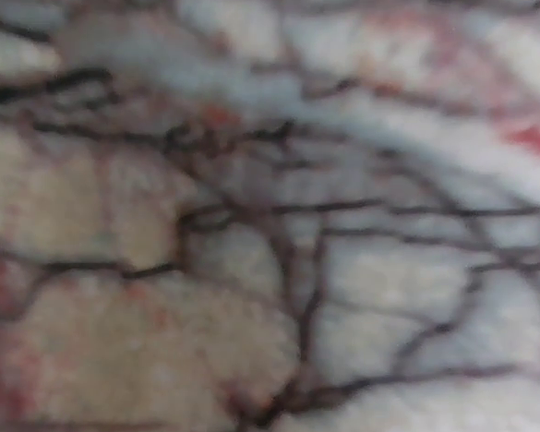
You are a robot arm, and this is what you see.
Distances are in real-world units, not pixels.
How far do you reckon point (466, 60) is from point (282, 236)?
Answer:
Close to 4.5 cm.
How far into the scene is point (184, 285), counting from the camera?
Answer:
Approximately 10.3 cm.
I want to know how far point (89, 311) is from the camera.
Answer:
Somewhere near 10.2 cm.
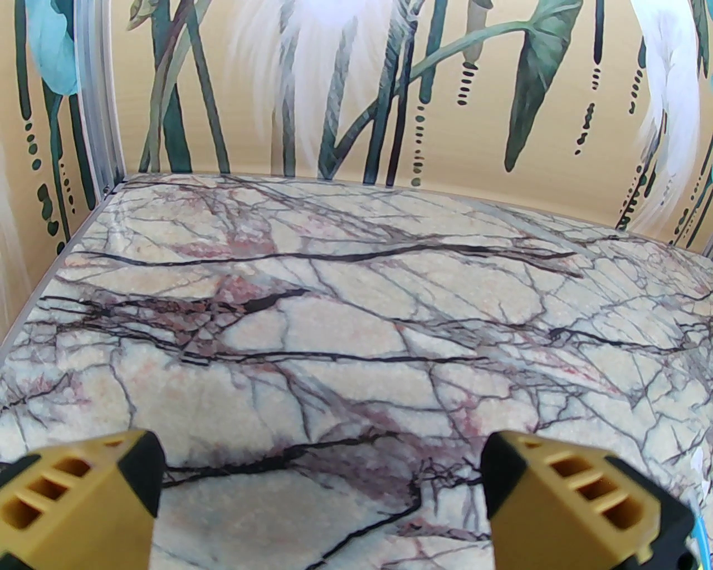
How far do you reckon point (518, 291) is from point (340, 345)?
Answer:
Close to 17.4 cm.
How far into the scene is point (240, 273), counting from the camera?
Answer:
Approximately 28.7 cm.
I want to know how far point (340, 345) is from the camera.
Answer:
Somewhere near 24.2 cm.
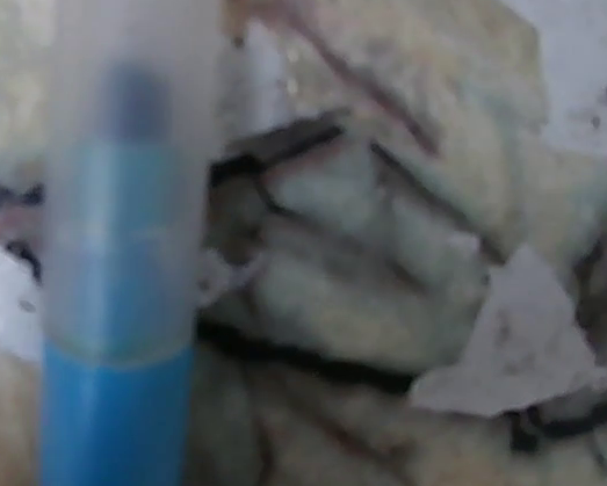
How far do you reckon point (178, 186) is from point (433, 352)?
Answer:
Close to 3.6 cm.
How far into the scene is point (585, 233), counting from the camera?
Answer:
Approximately 8.4 cm.
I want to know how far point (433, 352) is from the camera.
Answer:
Somewhere near 8.6 cm.
